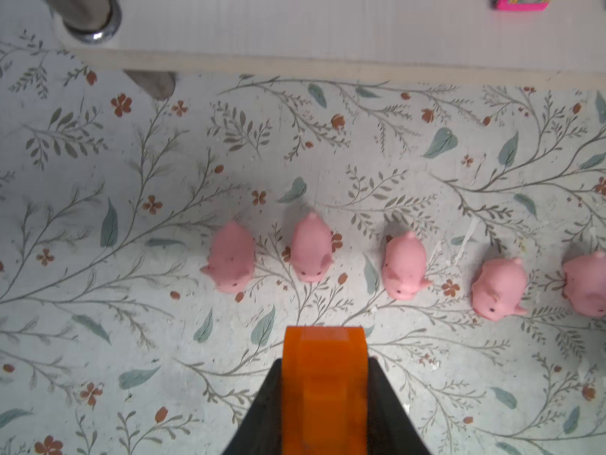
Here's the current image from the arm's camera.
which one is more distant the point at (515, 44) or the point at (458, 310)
The point at (458, 310).
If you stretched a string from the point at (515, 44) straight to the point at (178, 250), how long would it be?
26.5 centimeters.
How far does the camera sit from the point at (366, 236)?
20.7 centimeters.
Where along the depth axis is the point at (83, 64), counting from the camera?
22.0 centimeters.
